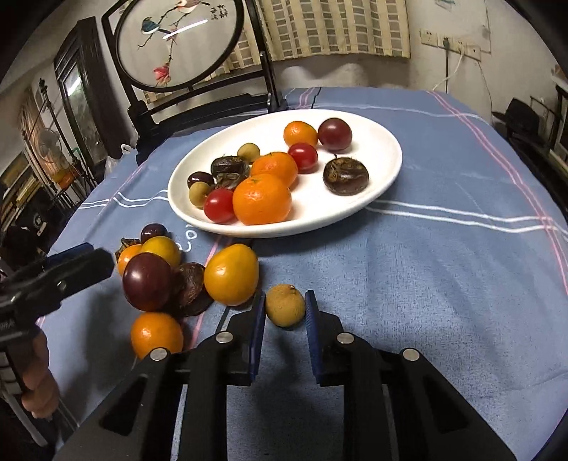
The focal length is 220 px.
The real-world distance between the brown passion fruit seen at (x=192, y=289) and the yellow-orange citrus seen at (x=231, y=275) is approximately 4cm.
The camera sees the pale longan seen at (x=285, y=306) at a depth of 11cm.
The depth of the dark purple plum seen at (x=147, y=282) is 11cm.
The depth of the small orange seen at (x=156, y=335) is 11cm.
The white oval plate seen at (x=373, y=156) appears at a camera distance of 21cm.
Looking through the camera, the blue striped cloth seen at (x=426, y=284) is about 13cm away.
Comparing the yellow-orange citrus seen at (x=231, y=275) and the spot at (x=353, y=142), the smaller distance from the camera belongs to the yellow-orange citrus seen at (x=231, y=275).
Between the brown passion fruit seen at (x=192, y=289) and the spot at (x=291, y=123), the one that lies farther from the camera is the spot at (x=291, y=123).
